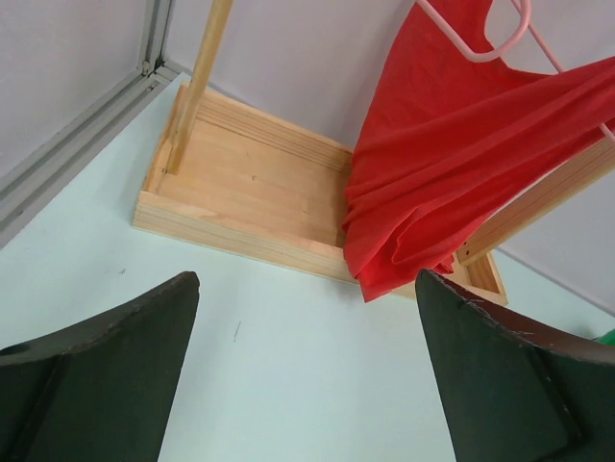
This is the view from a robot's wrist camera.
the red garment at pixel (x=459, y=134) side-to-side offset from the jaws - Right by 16.1 centimeters.
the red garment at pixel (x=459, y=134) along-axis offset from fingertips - 25.2 centimeters.
